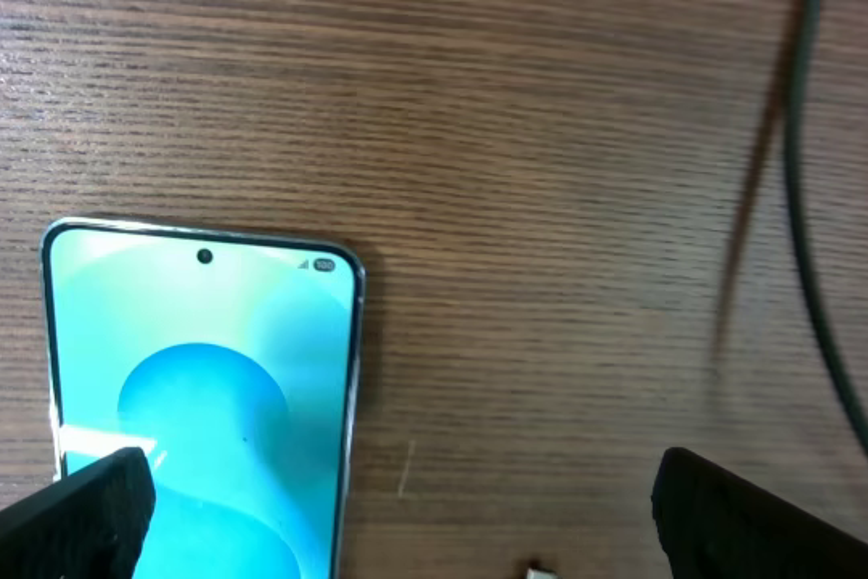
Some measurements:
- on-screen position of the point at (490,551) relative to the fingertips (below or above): below
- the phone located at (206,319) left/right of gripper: left
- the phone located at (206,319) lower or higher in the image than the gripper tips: higher
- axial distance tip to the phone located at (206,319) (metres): 0.033
